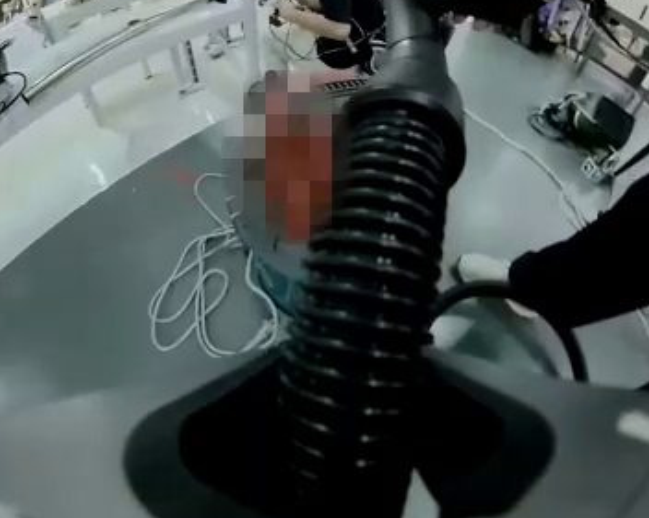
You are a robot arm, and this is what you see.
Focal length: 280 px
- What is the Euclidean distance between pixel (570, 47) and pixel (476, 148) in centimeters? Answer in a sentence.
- I'd say 302.2cm.
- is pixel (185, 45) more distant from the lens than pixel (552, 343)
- Yes.
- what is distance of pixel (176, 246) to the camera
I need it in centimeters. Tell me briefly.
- Estimated at 69.2cm.
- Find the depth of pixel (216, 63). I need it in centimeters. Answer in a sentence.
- The camera is 141.9cm from pixel (216, 63).
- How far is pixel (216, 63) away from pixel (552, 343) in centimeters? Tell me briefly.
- roughly 210.4cm
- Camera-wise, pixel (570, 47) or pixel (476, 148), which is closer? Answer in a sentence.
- The closer one is pixel (476, 148).
